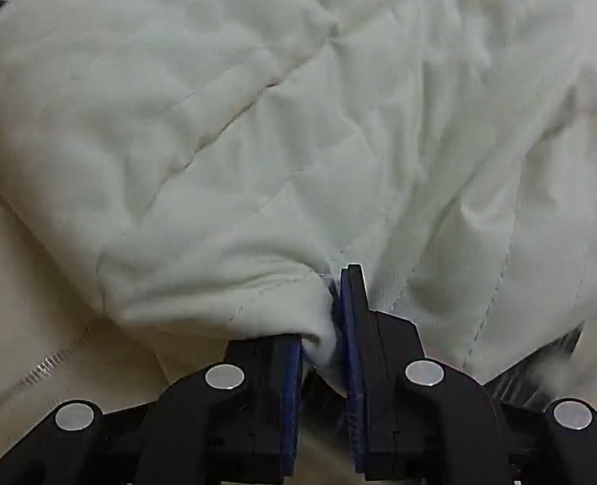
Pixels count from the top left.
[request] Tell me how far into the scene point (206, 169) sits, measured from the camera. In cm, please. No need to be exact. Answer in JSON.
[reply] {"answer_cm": 13}
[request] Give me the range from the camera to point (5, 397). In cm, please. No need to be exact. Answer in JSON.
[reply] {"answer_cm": 18}
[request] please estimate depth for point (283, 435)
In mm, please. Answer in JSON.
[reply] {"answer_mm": 77}
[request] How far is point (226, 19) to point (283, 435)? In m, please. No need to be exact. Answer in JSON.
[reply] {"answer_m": 0.12}
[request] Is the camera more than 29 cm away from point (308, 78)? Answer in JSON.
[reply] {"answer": false}
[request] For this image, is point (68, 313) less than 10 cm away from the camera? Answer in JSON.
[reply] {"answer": false}
